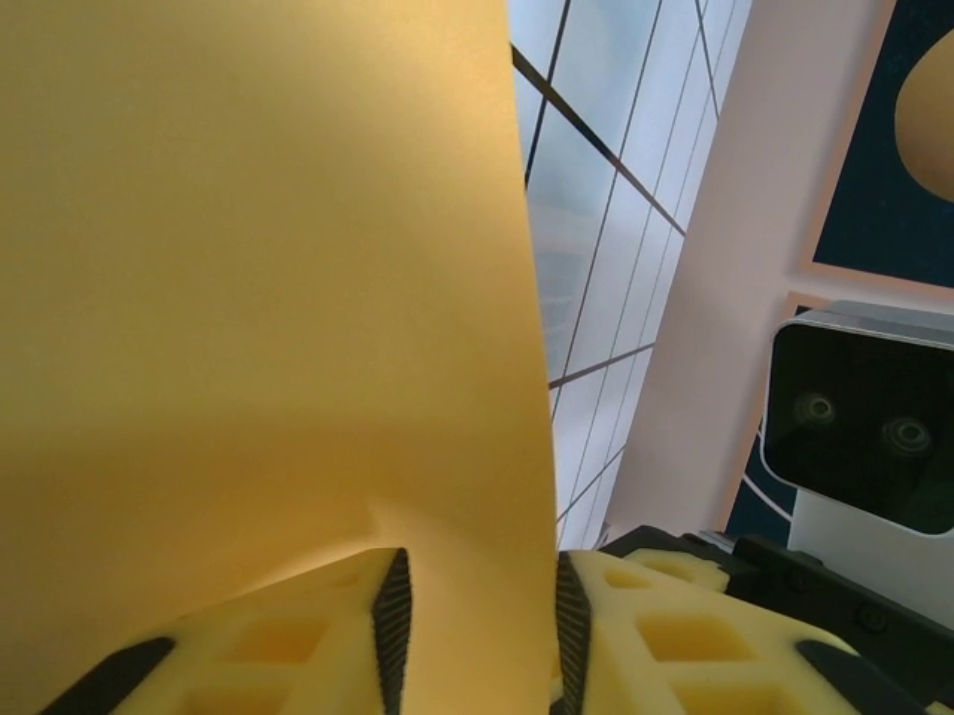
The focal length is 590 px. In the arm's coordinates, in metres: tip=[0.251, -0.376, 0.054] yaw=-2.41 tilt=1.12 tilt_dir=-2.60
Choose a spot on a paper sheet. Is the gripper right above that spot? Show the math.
Paper sheet: at (273, 353)
Going straight down, the gripper lands at: (348, 516)
Error right in the image ≈ 0.000 m
Error up in the image ≈ 0.032 m
Image right, in the arm's axes = (cos(yaw), sin(yaw)) = (cos(-2.41), sin(-2.41)) = (-0.744, -0.668)
Image up, in the arm's axes = (-sin(yaw), cos(yaw)) = (0.668, -0.744)
Move = error right × image right + error up × image up = 0.000 × (-0.744, -0.668) + 0.032 × (0.668, -0.744) = (0.021, -0.024) m
New position = tip + move = (0.251, -0.376) + (0.021, -0.024) = (0.272, -0.400) m
Distance to move = √(0.021² + (-0.024)²) = 0.032 m
Lined up (within 0.02 m)? 0.032 ≥ 0.02, so no
